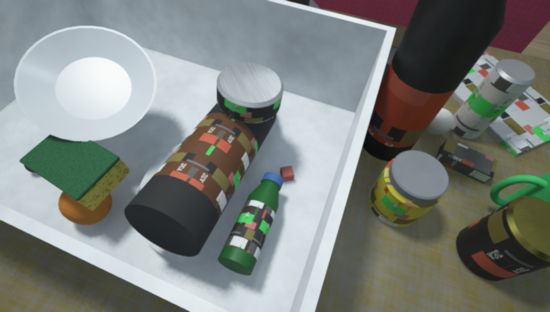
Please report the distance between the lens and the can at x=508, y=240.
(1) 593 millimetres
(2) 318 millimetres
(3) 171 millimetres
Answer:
(2)
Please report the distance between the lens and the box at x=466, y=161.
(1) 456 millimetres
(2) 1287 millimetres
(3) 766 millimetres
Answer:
(1)
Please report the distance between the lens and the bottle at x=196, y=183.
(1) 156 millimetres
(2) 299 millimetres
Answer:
(2)
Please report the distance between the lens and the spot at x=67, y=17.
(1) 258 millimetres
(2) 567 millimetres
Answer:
(2)
